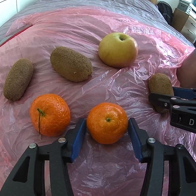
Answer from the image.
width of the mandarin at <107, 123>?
4.3 cm
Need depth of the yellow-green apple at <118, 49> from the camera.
15.1 cm
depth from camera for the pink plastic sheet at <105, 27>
21.1 cm
